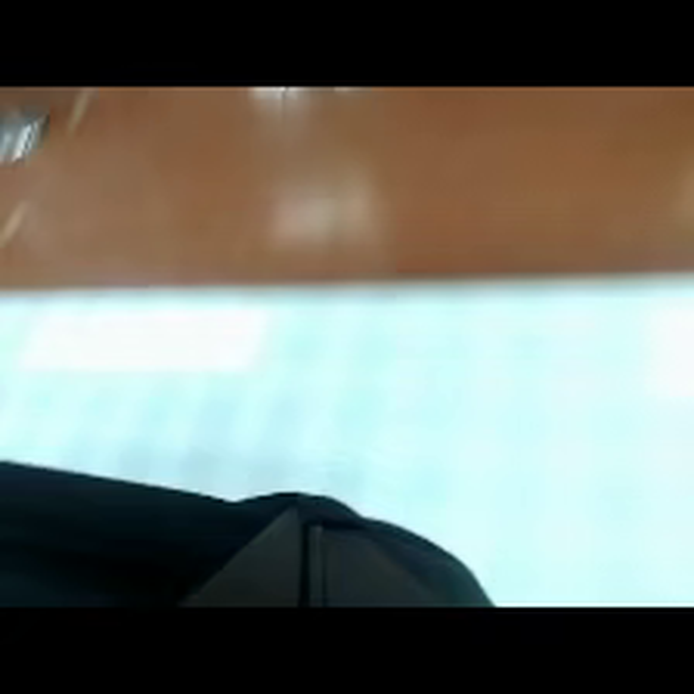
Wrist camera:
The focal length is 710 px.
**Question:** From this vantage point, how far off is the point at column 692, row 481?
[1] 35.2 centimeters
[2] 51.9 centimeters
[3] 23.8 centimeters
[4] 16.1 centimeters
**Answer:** [2] 51.9 centimeters

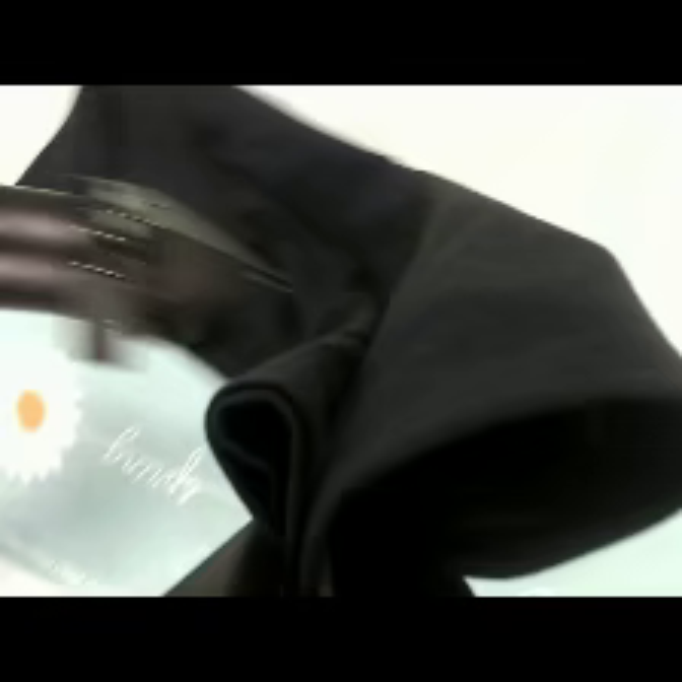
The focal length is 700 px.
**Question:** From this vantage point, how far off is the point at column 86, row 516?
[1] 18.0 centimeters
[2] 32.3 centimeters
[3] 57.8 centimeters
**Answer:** [3] 57.8 centimeters

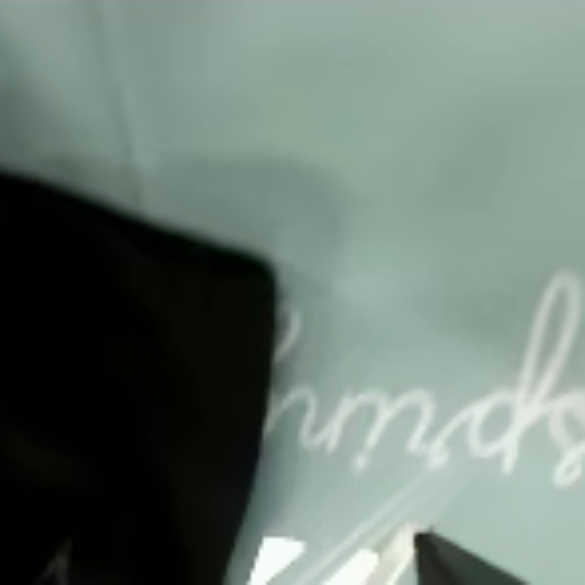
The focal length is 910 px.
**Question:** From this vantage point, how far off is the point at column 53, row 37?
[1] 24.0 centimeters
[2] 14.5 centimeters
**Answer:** [1] 24.0 centimeters

